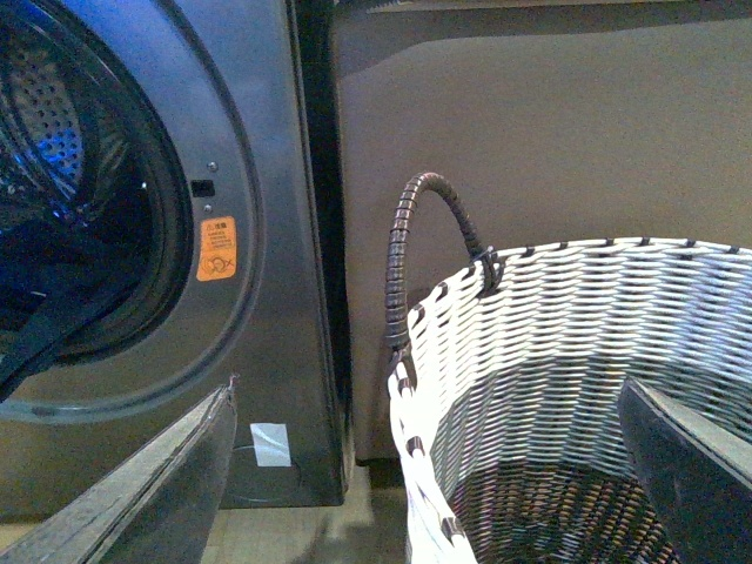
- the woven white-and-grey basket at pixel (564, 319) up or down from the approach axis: Down.
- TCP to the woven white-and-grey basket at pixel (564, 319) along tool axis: 26.6 centimeters.
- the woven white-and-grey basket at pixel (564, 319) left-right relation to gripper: Right.
